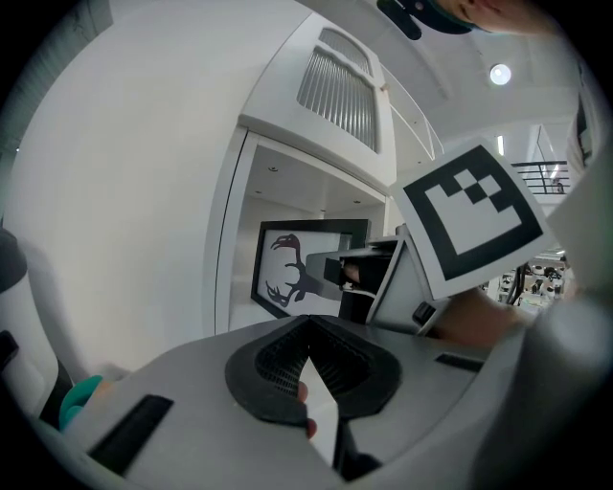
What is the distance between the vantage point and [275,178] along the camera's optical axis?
0.241 meters

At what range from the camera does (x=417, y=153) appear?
455 mm

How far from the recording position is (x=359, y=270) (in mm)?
102

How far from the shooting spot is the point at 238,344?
0.063 metres

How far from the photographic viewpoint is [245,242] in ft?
1.201

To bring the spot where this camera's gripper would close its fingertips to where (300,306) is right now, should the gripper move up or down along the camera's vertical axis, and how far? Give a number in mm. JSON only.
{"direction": "down", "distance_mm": 32}

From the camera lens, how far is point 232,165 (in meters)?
0.137

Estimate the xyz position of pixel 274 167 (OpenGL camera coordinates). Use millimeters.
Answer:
(-51, 118, -204)

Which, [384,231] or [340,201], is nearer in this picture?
[384,231]

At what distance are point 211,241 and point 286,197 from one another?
242mm

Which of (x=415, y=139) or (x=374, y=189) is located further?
(x=415, y=139)

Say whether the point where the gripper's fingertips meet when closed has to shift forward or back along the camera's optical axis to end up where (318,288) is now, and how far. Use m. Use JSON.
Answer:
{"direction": "forward", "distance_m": 0.062}

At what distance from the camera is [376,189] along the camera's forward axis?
0.839ft

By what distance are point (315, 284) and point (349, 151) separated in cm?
20.2

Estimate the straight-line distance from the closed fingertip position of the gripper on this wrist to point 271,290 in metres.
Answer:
0.141

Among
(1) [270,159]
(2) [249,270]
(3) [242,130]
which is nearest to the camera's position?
(3) [242,130]

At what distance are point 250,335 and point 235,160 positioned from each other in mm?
169

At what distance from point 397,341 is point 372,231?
26.1 cm

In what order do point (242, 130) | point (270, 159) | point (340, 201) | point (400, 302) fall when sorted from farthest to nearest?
point (340, 201) > point (270, 159) > point (242, 130) > point (400, 302)

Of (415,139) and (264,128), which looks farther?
(415,139)

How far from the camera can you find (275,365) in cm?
6.6

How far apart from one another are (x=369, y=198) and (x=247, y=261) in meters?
0.332

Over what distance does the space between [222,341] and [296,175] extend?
233 mm

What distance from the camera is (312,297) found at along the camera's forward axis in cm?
17.6

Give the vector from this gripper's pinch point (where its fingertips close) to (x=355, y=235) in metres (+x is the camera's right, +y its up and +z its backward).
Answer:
(0.043, 0.063, -0.039)

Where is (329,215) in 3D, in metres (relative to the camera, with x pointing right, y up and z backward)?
(0.066, 0.089, -0.439)

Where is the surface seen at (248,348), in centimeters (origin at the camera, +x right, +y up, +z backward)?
(-2.9, -5.2, -6.0)
